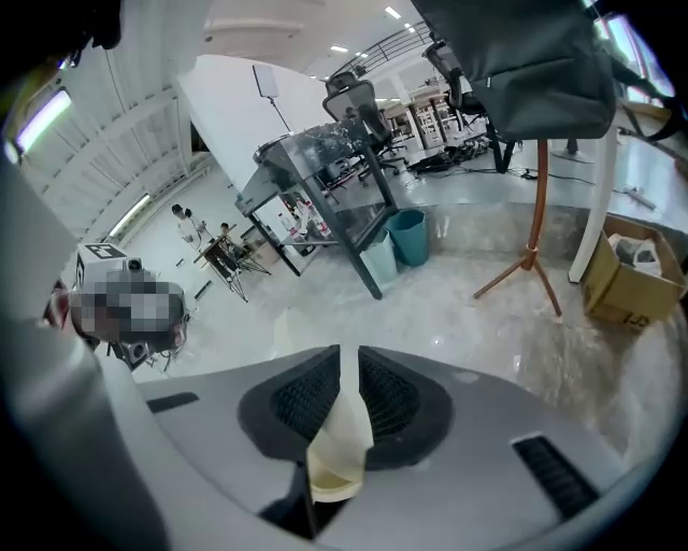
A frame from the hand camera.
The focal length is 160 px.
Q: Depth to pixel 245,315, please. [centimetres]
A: 152.5cm
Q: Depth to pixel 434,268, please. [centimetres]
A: 88.1cm
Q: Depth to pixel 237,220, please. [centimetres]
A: 415.8cm
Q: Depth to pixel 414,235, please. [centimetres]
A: 78.7cm
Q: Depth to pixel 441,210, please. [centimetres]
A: 78.1cm
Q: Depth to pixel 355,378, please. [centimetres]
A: 64.9cm
